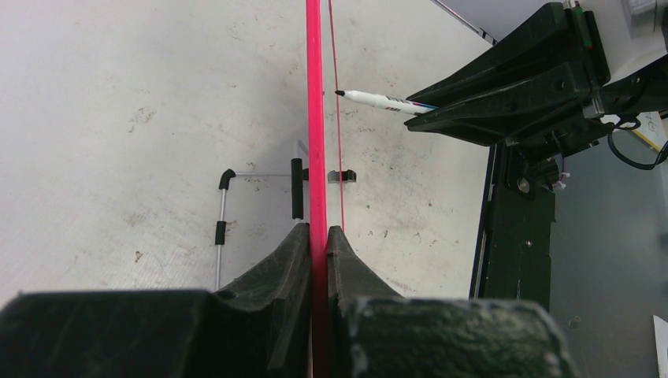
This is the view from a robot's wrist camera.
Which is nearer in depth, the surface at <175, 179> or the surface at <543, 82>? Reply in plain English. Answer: That would be the surface at <543, 82>.
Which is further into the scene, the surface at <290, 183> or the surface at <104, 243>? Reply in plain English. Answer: The surface at <290, 183>, it's more distant.
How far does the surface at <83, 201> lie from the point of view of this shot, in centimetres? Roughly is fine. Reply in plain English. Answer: Roughly 34 cm.
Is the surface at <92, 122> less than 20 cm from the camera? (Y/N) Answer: N
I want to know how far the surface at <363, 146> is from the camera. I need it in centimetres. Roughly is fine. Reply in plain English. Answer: Around 50 cm.
